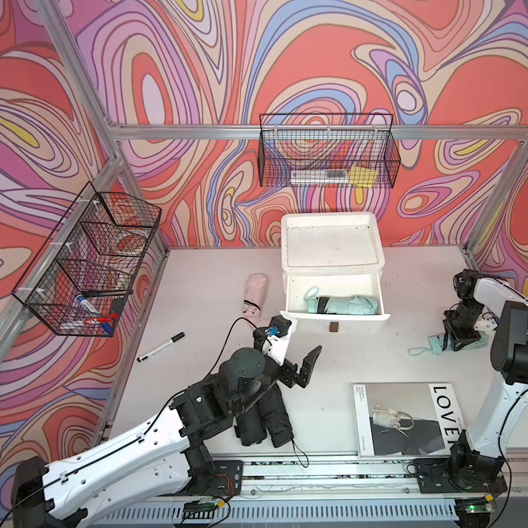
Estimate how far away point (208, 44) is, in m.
0.777
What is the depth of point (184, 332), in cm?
99.1
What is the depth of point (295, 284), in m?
0.914
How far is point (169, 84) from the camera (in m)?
0.838
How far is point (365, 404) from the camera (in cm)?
81.8
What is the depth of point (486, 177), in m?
1.050
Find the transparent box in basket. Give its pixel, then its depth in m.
(301, 177), 0.834 m
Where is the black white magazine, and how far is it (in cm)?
(391, 419), 79.7 cm
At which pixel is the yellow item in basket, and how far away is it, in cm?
(360, 175), 92.4 cm
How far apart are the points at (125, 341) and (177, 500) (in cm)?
50.4
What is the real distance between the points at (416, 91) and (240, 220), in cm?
68.1
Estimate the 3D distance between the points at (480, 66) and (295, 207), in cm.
64.2
